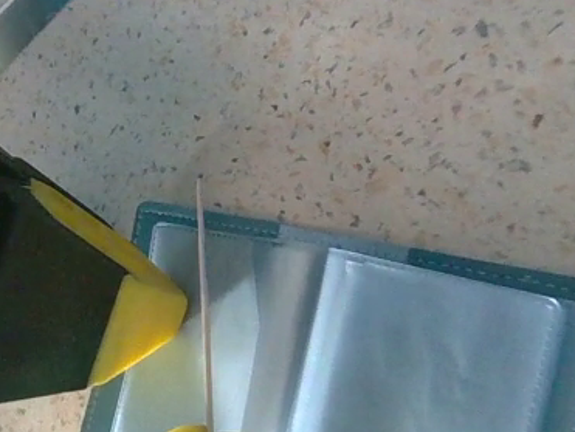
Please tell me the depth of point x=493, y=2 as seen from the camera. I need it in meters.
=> About 0.169 m.
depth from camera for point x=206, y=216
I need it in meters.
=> About 0.203 m.
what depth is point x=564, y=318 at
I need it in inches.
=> About 5.9 in.
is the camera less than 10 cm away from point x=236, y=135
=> No.
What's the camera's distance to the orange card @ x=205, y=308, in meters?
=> About 0.191 m.
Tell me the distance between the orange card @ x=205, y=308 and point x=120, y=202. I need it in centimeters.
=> About 6.1 cm.
